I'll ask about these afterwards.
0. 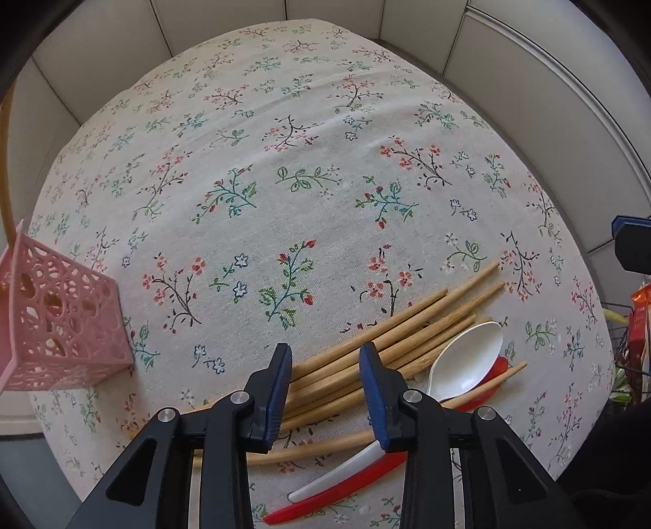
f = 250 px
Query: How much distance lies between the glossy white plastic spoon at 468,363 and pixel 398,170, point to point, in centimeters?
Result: About 14.2 cm apart.
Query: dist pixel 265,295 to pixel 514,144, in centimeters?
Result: ~84.2 cm
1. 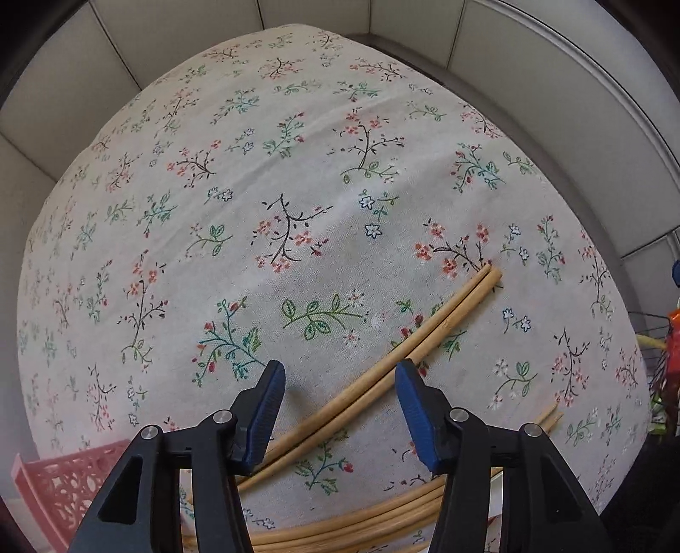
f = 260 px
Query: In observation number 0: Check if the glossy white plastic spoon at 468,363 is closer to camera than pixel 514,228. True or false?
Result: True
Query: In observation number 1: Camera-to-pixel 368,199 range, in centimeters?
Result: Depth: 15.2 cm.
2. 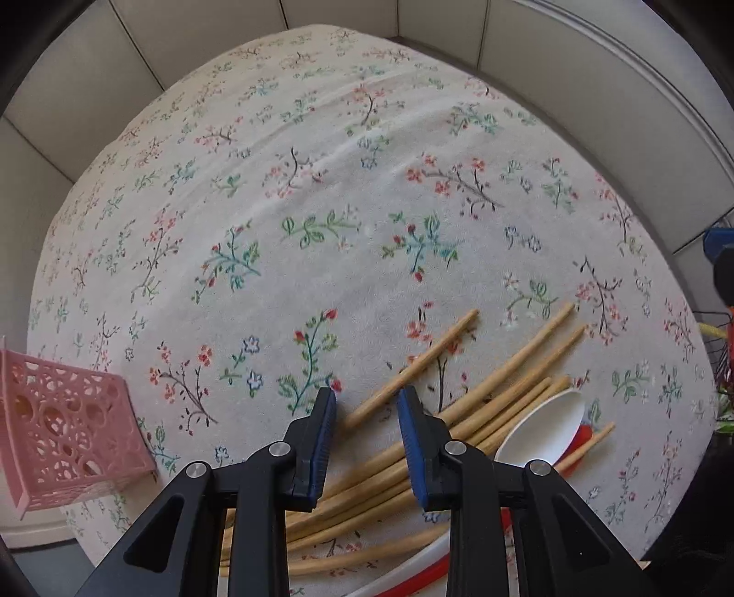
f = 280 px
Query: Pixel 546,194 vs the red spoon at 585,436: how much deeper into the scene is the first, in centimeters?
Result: About 4.4 cm further away.
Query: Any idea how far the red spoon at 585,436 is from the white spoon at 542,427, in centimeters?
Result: Somewhere around 3.6 cm.
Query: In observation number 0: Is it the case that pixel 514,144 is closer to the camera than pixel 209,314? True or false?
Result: False
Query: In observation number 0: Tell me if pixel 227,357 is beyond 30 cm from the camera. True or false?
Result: False
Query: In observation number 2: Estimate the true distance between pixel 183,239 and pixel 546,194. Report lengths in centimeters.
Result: I'd say 25.3 cm.
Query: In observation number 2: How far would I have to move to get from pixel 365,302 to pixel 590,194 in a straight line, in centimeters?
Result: ~19.1 cm
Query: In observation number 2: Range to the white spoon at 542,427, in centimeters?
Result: Estimated at 10.3 cm.
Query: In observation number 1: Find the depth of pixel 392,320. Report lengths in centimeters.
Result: 13.8 cm.
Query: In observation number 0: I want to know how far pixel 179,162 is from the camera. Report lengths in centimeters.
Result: It's 17.7 cm away.
